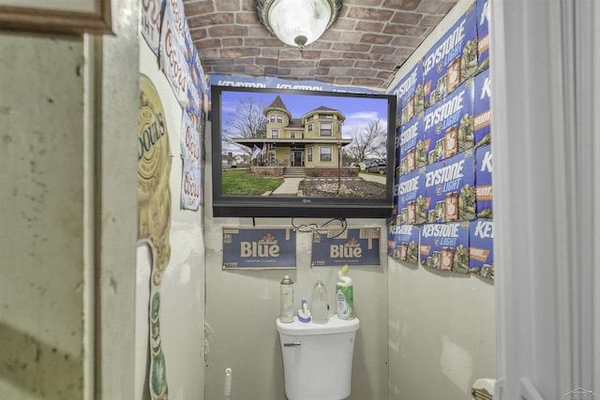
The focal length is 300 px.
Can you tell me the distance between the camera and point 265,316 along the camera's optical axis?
181 centimetres

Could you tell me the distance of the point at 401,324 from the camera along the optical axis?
1.69 metres

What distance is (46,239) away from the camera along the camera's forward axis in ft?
1.20

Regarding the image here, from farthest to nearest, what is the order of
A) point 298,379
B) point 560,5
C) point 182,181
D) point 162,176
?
point 298,379 > point 182,181 > point 162,176 > point 560,5

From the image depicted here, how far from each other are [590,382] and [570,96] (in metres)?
0.41

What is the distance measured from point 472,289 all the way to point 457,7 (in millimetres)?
1112

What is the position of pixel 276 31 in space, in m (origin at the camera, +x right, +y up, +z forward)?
(-0.11, 0.75, 1.33)

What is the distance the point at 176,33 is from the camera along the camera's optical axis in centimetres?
108

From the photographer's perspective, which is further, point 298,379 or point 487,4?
point 298,379

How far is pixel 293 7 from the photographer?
1.21 m

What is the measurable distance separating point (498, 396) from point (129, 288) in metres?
0.61

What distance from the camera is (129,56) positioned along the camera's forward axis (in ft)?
1.39

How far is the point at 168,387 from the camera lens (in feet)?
3.22

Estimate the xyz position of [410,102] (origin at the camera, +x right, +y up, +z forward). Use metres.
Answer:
(0.59, 0.52, 1.60)

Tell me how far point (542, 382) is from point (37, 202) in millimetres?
747

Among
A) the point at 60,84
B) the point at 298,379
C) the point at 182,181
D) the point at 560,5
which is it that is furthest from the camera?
the point at 298,379

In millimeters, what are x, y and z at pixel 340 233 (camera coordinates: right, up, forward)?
(255, -211, 1880)

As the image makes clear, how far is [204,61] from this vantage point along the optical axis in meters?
1.68

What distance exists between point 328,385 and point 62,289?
161 cm

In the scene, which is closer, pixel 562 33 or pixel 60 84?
pixel 60 84

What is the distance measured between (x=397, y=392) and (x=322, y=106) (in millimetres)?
1693

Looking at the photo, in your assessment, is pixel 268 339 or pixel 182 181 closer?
pixel 182 181

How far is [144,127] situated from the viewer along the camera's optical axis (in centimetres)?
77
